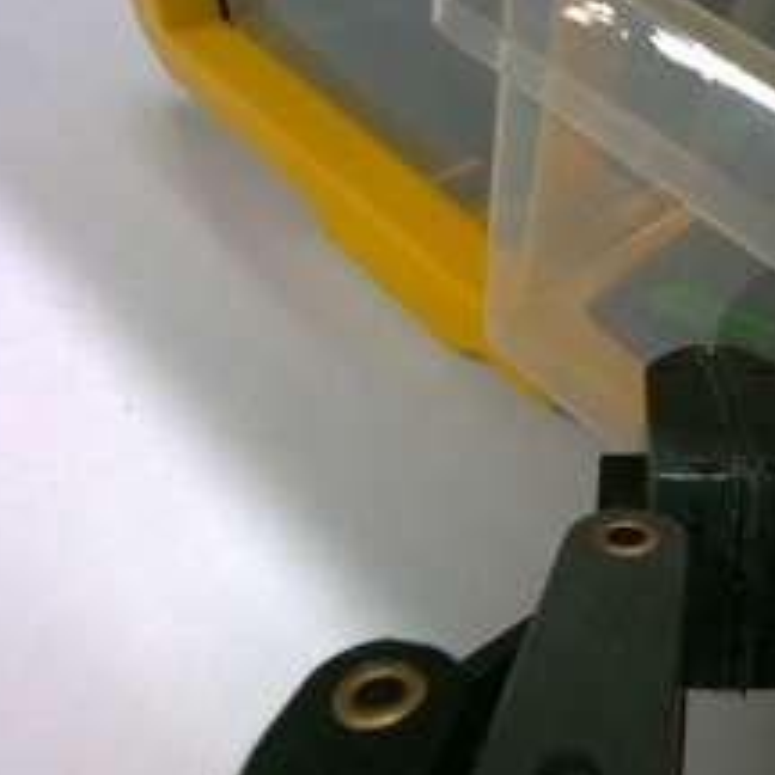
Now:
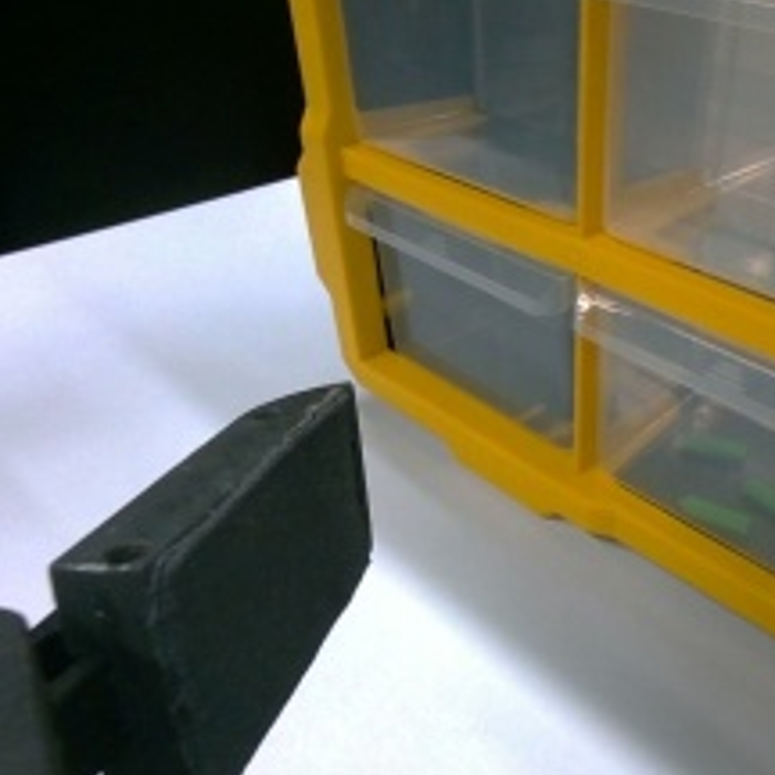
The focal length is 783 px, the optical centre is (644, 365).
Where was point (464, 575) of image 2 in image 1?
[305, 442]
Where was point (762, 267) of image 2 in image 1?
out of view
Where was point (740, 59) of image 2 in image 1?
out of view
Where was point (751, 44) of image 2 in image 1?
out of view
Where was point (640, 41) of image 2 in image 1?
out of view
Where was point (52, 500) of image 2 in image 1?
out of view
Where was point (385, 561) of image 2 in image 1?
[166, 399]
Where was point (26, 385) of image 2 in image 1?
out of view
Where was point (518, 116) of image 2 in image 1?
out of view
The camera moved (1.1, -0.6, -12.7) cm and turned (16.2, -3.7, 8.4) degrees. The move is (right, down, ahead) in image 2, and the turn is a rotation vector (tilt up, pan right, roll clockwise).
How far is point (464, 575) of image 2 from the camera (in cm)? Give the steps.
Match in image 1: (305, 442)
Lens distortion: small
Without the rotation = (305, 442) rotated by (-16.2, 3.7, -8.4) degrees = (372, 722)
Parallax in y = 722 - 575 = 147 px
Pixels from centre = 722 - 365 = 357 px
Depth = (focal length × move down - pixels from centre × move ahead) / parallax = (783 × (-0.6) - 357 × (-12.7)) / 147 = (-469.8 - (-4533.9)) / 147 = 4064.1 / 147 = 27.6 cm
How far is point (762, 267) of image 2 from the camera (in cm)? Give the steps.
Match in image 1: out of view, so can't triangulate
Depth by eye ≈ 21.0 cm
